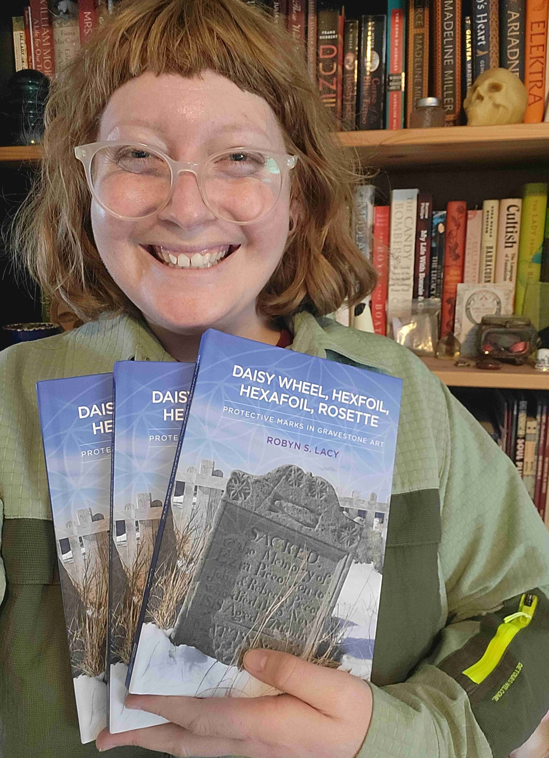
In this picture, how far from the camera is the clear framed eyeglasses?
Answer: 50.9 centimeters
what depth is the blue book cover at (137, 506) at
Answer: 44.5 centimeters
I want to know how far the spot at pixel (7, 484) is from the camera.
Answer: 51.6 centimeters
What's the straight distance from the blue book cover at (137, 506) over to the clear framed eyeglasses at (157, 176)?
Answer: 21.4 centimeters
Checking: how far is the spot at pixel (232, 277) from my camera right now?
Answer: 52.4 centimeters
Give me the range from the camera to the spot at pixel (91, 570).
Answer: 45.6 centimeters
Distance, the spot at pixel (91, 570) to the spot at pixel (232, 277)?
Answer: 20.8 centimeters
